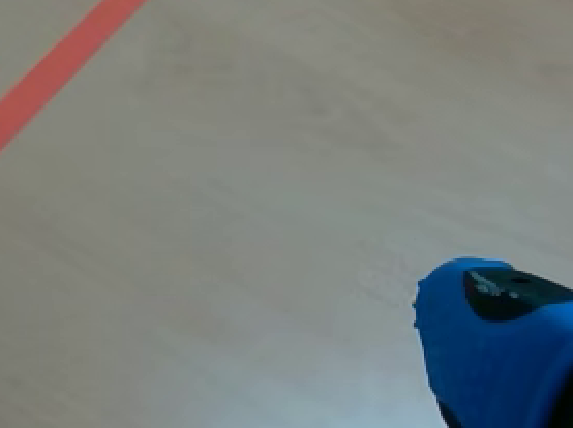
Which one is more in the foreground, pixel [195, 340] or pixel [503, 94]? That would be pixel [195, 340].
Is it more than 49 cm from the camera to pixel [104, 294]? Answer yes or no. No.
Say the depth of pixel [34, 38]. Roughly 42.7 cm.
